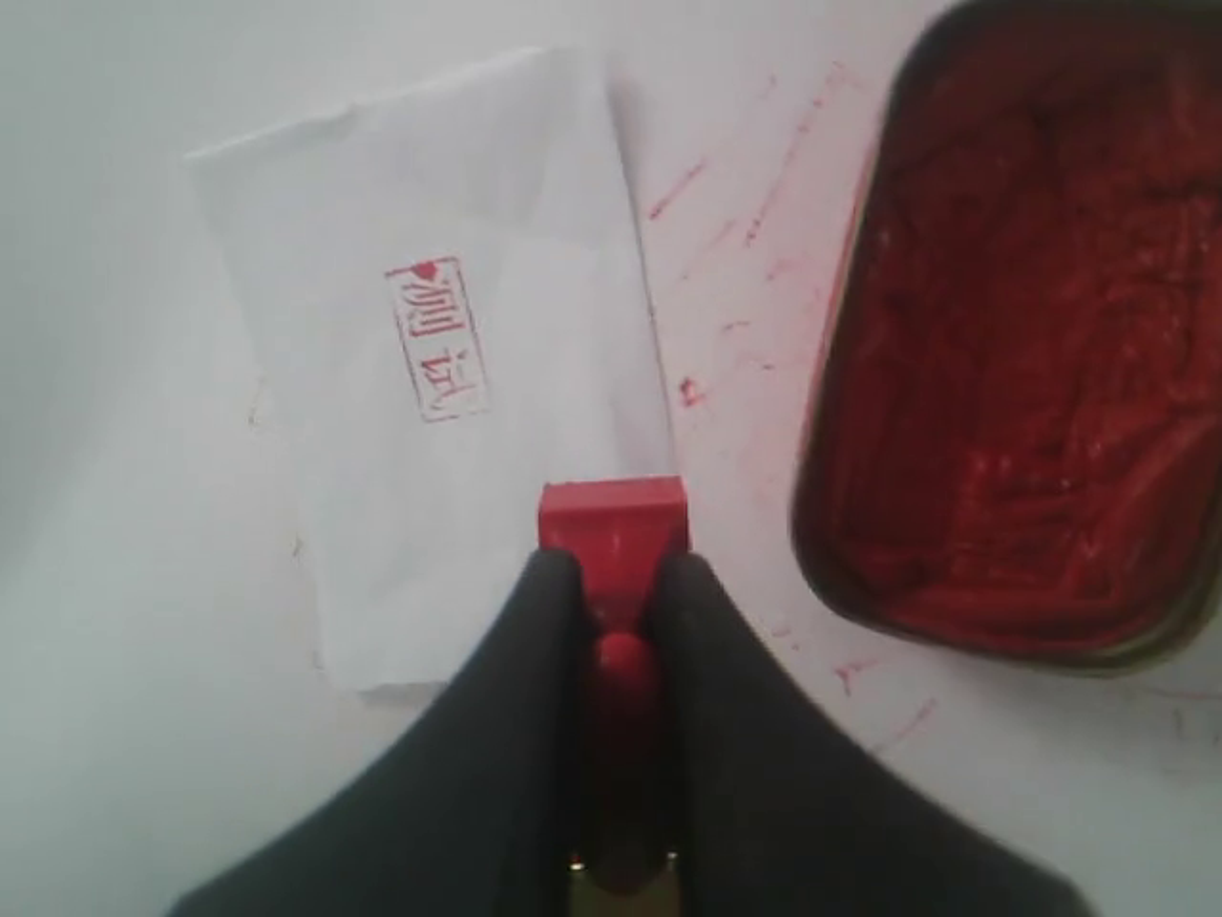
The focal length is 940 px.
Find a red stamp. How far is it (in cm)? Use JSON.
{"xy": [434, 319], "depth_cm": 23.1}
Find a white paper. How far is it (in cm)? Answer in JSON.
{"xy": [447, 386], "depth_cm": 23.4}
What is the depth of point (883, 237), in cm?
18.5
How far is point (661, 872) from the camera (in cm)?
11.4
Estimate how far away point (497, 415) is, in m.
0.232
